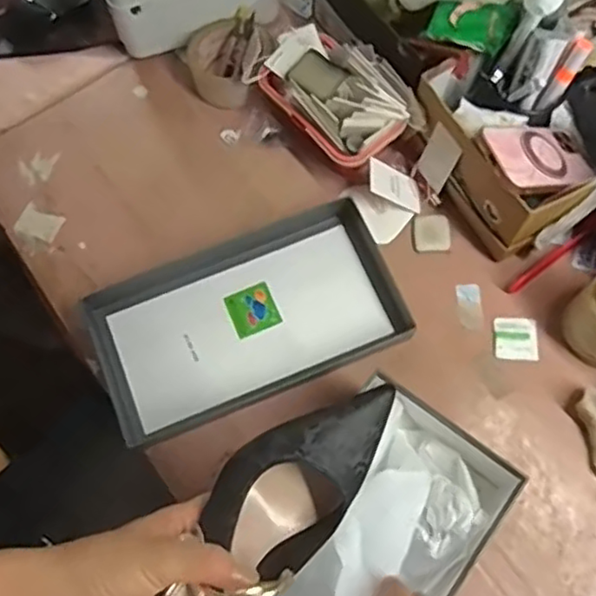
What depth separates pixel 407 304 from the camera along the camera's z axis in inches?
27.23

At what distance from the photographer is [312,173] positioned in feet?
2.506

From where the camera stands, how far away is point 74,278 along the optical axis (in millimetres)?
722

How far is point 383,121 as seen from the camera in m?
0.684

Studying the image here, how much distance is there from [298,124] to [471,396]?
343 mm

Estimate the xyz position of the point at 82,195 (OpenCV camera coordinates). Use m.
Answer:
(-0.249, -0.119, 0.768)

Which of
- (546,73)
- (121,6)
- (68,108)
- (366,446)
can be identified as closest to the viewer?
(366,446)

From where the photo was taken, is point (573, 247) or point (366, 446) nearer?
point (366, 446)

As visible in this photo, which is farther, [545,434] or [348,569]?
[545,434]

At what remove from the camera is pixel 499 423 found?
669 mm

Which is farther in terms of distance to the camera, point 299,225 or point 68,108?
point 68,108

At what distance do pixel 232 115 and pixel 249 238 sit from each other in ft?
0.543

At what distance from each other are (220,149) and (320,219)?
0.509 ft

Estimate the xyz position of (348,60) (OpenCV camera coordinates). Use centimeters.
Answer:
(5.4, -25.5, 71.3)

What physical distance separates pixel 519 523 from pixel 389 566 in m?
0.181

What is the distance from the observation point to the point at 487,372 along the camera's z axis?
26.89 inches

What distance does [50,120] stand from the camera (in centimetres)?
79.6

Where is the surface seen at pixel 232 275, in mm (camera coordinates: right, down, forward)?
(-70, -24, 713)

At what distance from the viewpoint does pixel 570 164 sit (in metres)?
0.673

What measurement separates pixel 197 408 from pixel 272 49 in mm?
409

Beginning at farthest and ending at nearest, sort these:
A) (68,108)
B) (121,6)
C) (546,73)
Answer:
(68,108) > (121,6) > (546,73)

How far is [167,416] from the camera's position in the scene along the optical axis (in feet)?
2.212

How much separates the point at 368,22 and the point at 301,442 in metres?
0.494
